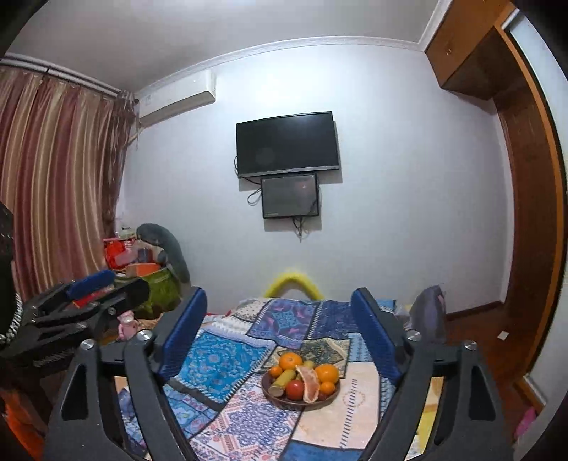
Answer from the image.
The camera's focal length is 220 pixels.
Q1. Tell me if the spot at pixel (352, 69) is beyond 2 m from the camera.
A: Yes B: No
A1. B

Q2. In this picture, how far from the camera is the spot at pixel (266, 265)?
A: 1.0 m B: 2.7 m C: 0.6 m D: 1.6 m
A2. D

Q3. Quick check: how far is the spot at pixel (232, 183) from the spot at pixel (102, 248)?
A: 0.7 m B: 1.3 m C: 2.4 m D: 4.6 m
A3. B

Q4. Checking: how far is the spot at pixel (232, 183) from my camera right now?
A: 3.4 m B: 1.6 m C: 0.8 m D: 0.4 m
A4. B

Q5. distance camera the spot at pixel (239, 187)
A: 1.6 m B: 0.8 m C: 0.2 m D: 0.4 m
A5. A

